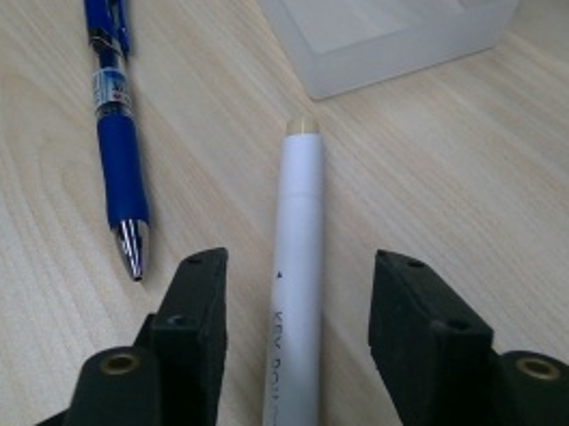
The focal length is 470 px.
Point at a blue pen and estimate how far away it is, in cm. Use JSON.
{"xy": [110, 134], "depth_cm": 14.3}
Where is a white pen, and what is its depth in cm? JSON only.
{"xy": [296, 274], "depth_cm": 12.1}
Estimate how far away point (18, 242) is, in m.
0.141
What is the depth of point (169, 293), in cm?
7.8
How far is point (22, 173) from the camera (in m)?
0.152
